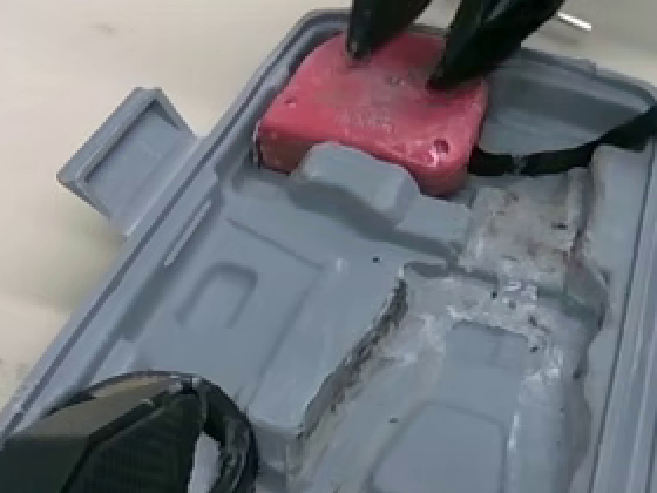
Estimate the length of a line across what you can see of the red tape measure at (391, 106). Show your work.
Physical size: about 5.7 cm
Edge pixels: (283, 90), (482, 121)
Apparent size = sqrt((482 - 283)^2 + (121 - 90)^2) = 201 px
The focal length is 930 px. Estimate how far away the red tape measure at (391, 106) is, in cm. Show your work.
Depth = focal length * physical size / apparent size = 930 * 5.7 / 201 = 26.4 cm
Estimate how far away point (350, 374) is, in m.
0.21
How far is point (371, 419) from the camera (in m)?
0.20
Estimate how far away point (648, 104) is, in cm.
28.3
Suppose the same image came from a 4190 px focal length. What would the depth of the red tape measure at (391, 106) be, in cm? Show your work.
Depth = focal length * physical size / apparent size = 4190 * 5.7 / 201 = 118.8 cm
